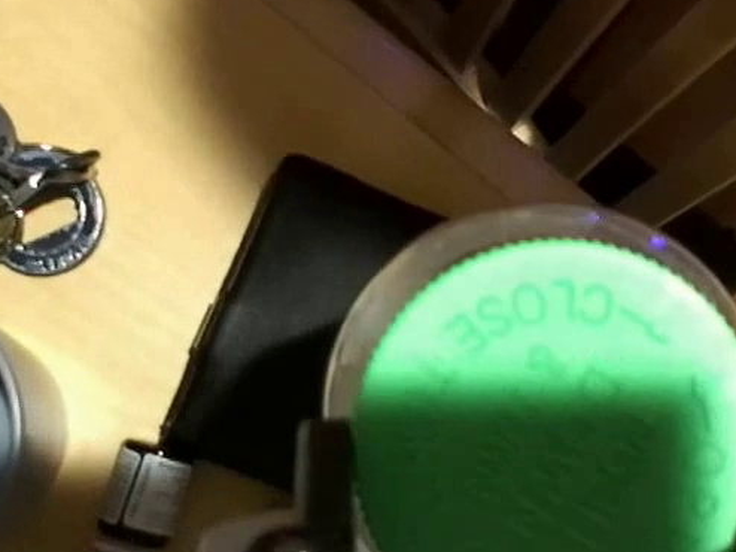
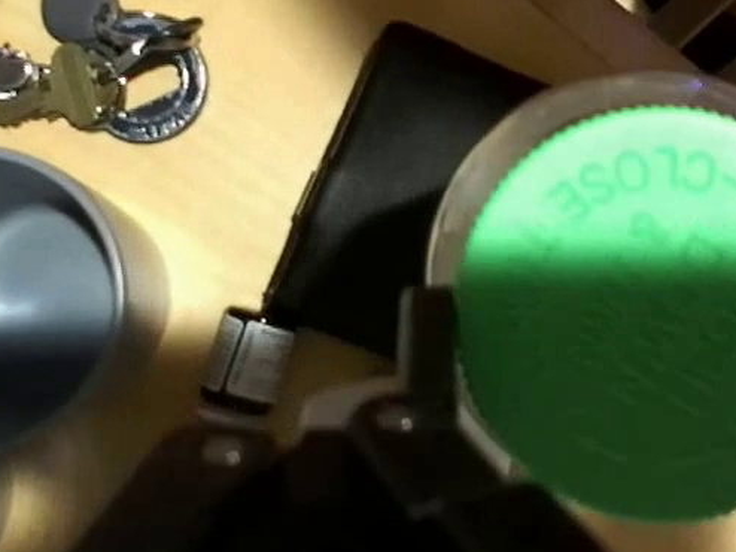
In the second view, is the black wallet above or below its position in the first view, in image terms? above
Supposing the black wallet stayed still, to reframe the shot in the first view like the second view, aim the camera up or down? down
